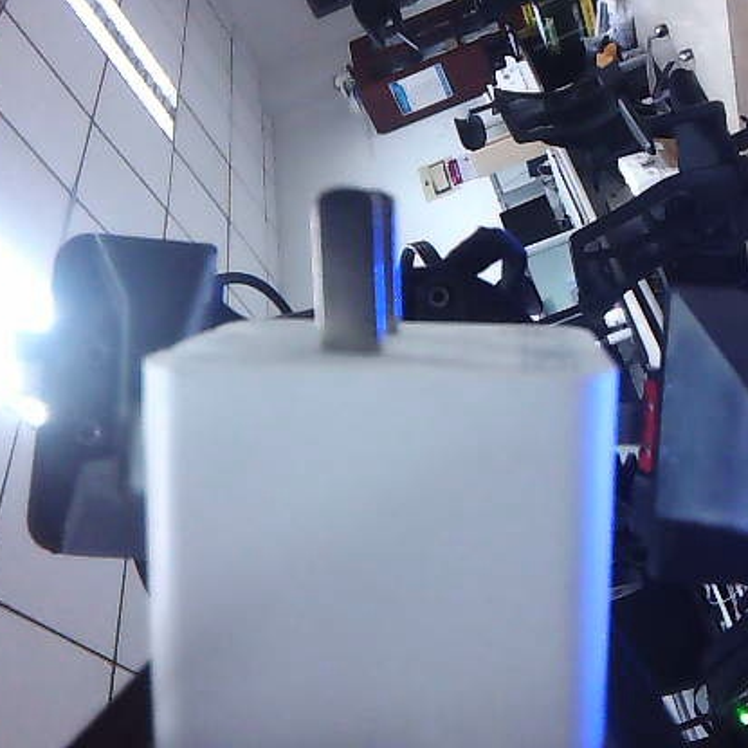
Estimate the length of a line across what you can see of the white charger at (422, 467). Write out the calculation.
True size ≈ 4.7 cm
Edges: (145, 467), (611, 467)
Size in pixels = 611 − 145 = 466 px
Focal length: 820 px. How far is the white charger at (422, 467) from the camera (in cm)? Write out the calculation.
Distance = focal length × true size ÷ size in pixels = 820 × 4.7 ÷ 466 = 8.3 cm
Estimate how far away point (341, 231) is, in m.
0.086
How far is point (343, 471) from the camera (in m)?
0.081
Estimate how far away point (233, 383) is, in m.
0.081
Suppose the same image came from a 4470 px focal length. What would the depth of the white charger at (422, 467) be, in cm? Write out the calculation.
Distance = focal length × true size ÷ size in pixels = 4470 × 4.7 ÷ 466 = 45.1 cm
